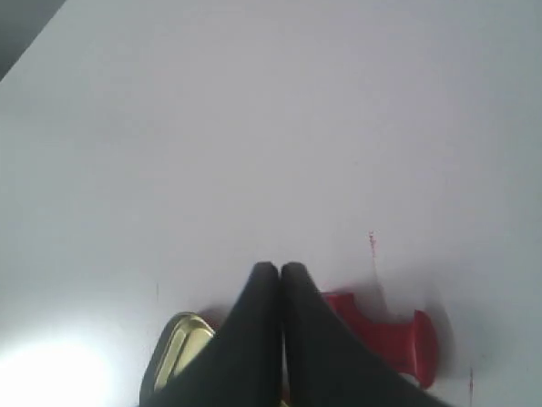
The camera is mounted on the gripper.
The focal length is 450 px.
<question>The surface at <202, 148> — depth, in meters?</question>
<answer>0.280 meters</answer>
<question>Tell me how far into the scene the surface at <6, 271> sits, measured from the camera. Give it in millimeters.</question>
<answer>418 millimeters</answer>
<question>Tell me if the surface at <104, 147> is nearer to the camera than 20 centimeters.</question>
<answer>No</answer>
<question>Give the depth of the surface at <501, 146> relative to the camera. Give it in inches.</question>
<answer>7.0 inches</answer>
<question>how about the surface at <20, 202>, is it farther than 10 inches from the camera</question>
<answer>Yes</answer>
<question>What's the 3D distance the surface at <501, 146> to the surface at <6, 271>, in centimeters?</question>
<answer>41.9 centimeters</answer>
